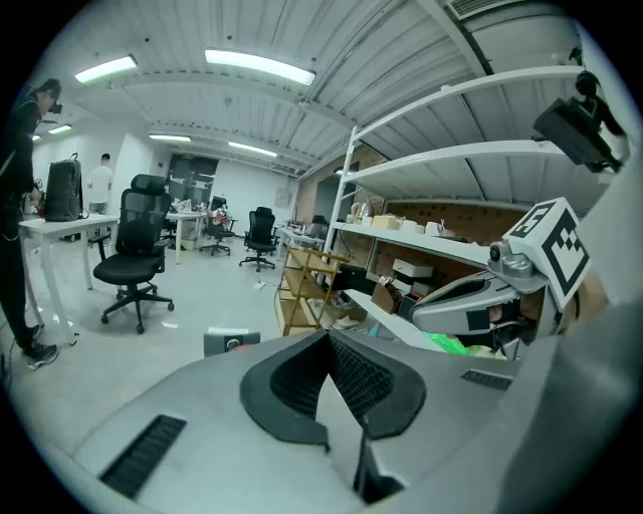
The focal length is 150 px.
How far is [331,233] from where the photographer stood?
1377 millimetres

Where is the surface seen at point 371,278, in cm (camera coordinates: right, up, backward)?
(43.2, -21.3, -141.5)

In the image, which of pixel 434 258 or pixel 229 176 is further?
pixel 229 176

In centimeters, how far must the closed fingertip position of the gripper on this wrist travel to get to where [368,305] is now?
80.9

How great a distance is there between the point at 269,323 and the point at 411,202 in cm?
179.1

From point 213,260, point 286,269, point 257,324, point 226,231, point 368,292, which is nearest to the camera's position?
point 368,292

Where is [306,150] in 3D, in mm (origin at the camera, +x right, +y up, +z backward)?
(-518, 2895, -3635)

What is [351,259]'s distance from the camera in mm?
2147

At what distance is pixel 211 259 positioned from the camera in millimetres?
2454

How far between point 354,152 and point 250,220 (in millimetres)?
2354

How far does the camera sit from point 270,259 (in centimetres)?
338.4

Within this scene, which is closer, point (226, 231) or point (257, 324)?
point (257, 324)

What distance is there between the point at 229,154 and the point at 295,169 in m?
2.336

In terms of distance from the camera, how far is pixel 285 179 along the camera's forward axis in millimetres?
5283

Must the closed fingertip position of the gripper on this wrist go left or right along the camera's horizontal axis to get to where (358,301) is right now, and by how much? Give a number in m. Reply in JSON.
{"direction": "right", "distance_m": 0.192}

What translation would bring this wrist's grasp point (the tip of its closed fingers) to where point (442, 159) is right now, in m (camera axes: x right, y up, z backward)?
(0.518, 0.494, -0.408)

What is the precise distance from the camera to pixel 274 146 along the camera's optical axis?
11.286 feet

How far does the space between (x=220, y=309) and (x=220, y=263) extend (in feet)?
4.767

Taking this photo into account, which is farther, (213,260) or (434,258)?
(213,260)

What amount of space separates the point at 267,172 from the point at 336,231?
4.610 meters

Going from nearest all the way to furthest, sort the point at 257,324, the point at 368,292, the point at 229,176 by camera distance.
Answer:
the point at 368,292 < the point at 257,324 < the point at 229,176

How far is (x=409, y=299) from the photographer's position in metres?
0.702

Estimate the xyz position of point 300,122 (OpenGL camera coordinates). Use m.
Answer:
(-0.499, 2.659, -2.437)

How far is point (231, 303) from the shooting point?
4.732 feet

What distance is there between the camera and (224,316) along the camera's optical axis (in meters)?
1.211

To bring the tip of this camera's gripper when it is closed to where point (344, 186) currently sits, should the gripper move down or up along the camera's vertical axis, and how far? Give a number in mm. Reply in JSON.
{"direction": "up", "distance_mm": 693}

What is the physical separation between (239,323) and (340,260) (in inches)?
41.36
